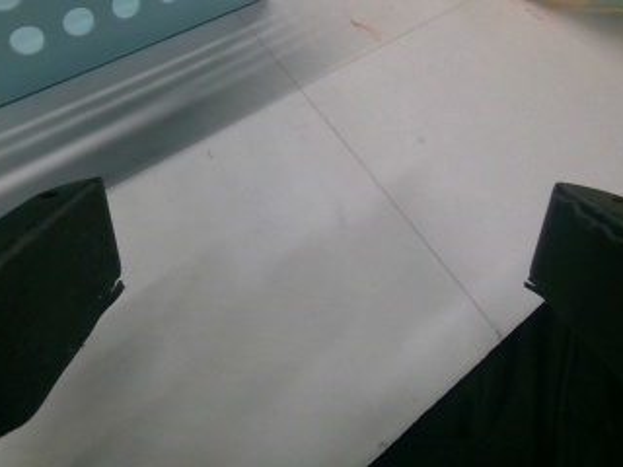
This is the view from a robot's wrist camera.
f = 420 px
- At what distance from the camera does the spot at pixel (158, 39) appear?
[A] 14.8 cm
[B] 8.4 cm
[C] 25.8 cm
- A
- If you measured from the camera, how much farther would the spot at pixel (532, 246) be than the spot at pixel (271, 296)? (Unit: cm)
- 2.4 cm.
- Which one's further back, the spot at pixel (606, 240) or the spot at pixel (84, 96)?
[A] the spot at pixel (84, 96)
[B] the spot at pixel (606, 240)
- A
- Which is farther out, the spot at pixel (76, 244) or the spot at pixel (254, 390)?
[A] the spot at pixel (254, 390)
[B] the spot at pixel (76, 244)
- A
- Roughly how far is the spot at pixel (76, 244) from the spot at pixel (158, 39) in the actual scene?
[A] 44.9 cm
[B] 21.7 cm
[C] 93.1 cm
[D] 10.5 cm
- D
- Estimate, in the real 3D scene, the distance from the spot at pixel (84, 96) to the spot at pixel (254, 390).
[A] 3.7 cm
[B] 10.9 cm
[C] 6.3 cm
- B
- Calculate the distance from the spot at pixel (532, 246) to the spot at pixel (606, 240).
[A] 8.6 cm
[B] 4.0 cm
- A
